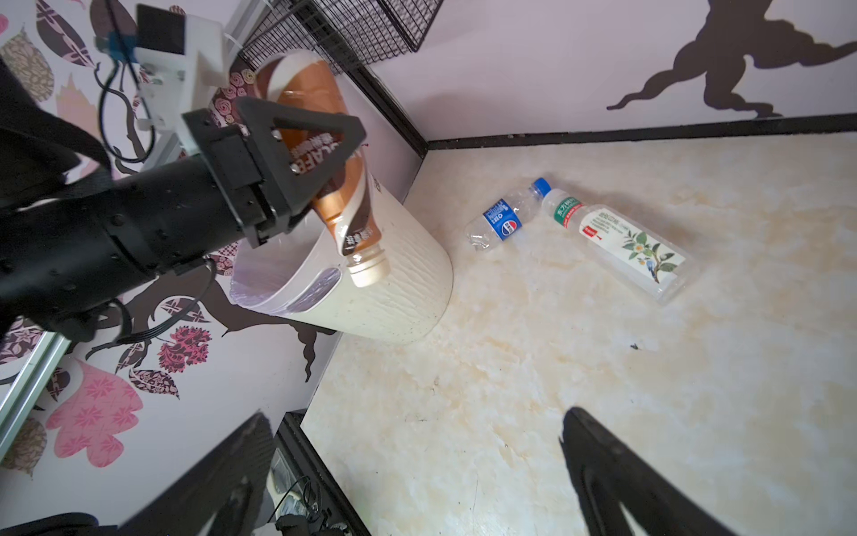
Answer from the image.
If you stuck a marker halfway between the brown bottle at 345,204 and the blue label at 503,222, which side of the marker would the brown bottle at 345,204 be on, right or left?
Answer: left
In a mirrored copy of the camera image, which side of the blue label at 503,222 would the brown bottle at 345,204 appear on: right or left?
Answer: right
